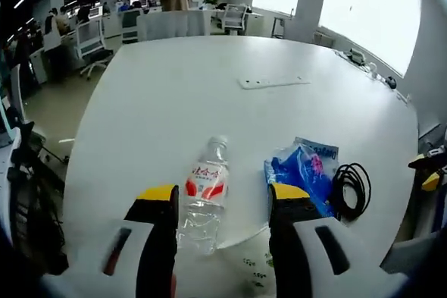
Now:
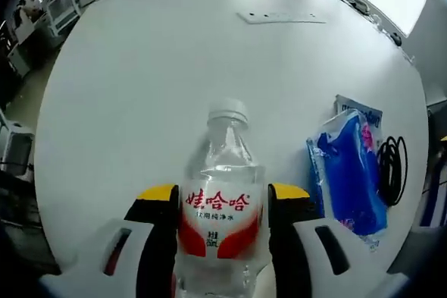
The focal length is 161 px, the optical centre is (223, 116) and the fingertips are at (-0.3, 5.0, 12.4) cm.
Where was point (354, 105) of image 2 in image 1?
[307, 142]
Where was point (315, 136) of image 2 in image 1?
[270, 159]
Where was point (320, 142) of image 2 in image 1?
[273, 163]
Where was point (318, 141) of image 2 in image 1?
[272, 162]
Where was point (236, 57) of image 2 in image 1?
[230, 112]
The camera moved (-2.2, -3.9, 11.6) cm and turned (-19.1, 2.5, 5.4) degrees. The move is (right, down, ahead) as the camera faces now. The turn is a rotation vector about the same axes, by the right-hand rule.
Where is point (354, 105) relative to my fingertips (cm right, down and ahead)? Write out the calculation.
Match in image 1: (307, 142)
Lens distortion: too large to triangulate
Depth by eye ≈ 15.7 cm
Right of the camera ≈ 17.1 cm
Down from the camera ≈ -1.4 cm
Offset = (right, down, depth) − fingertips = (17.1, -1.4, 15.7) − (-0.3, 5.0, 12.4) = (17.4, -6.4, 3.3) cm
Between the fingers? no
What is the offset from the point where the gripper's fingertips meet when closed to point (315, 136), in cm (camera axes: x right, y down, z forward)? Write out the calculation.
Match in image 1: (270, 159)
Lens distortion: too large to triangulate
Depth by eye ≈ 13.4 cm
Right of the camera ≈ 8.7 cm
Down from the camera ≈ 2.0 cm
Offset = (right, down, depth) − fingertips = (8.7, 2.0, 13.4) − (-0.3, 5.0, 12.4) = (9.0, -3.0, 1.0) cm
Between the fingers? no
